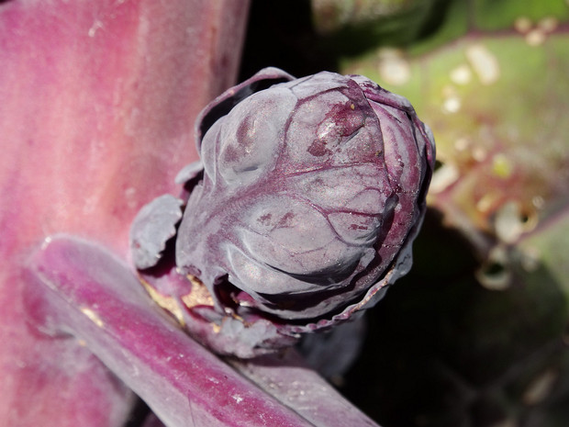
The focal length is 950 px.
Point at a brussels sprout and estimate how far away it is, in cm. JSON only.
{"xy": [294, 208], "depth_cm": 10.8}
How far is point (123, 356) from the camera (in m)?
0.121
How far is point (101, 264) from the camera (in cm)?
13.1
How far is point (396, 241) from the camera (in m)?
0.111
